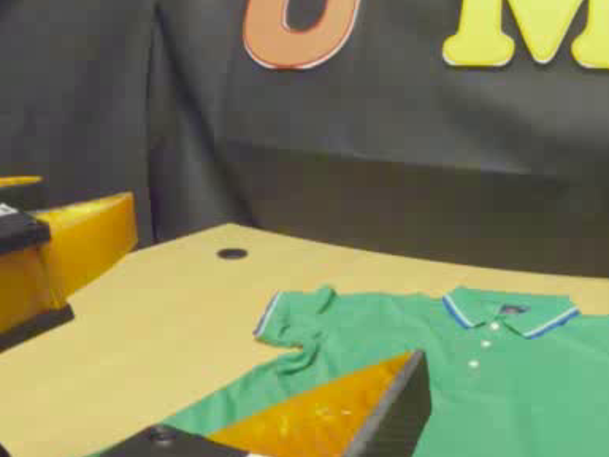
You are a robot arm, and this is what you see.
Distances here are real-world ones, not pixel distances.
Pixel (405, 222) and pixel (154, 99) are 635 millimetres apart.
Pixel (154, 99) appears at a camera distance of 1062 millimetres.
Pixel (405, 222) appears at a camera distance of 818 millimetres.
The straight-line distance between pixel (227, 156) and pixel (490, 78) is 542 millimetres.
